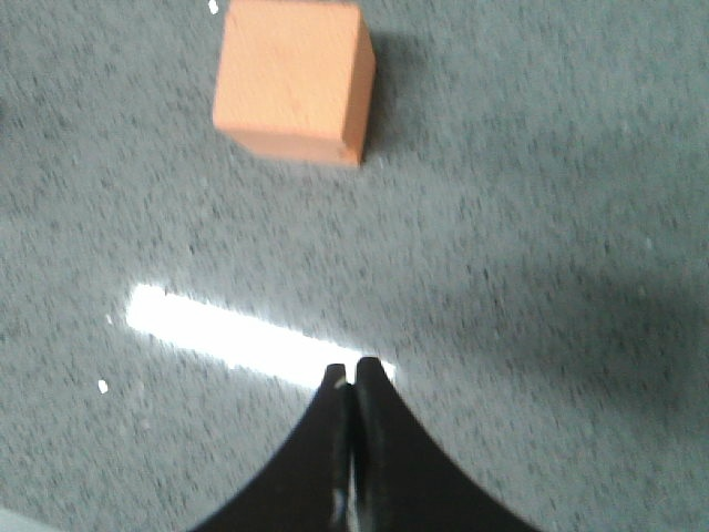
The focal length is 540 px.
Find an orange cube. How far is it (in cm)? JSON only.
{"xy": [296, 65], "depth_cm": 23.8}
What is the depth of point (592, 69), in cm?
27.9
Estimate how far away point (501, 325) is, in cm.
27.8
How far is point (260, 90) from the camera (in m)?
0.240
